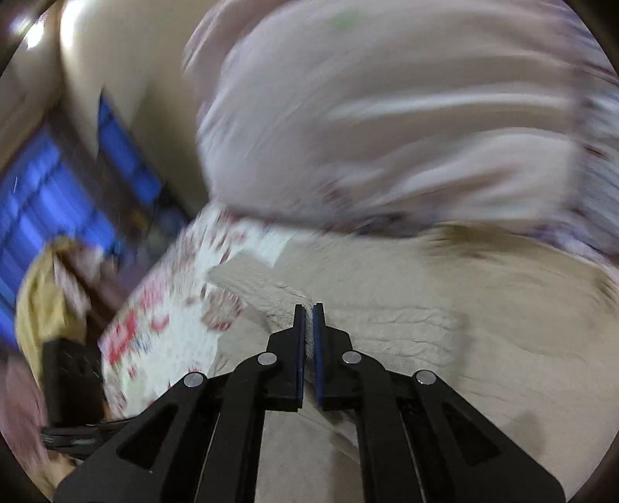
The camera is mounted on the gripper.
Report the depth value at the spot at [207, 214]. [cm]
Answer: Its depth is about 44.5 cm.
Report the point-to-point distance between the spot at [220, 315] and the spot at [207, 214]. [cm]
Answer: It comes to 27.9 cm.
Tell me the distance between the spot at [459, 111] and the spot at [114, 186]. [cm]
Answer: Estimated: 93.6 cm.
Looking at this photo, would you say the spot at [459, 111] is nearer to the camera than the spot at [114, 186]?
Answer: yes
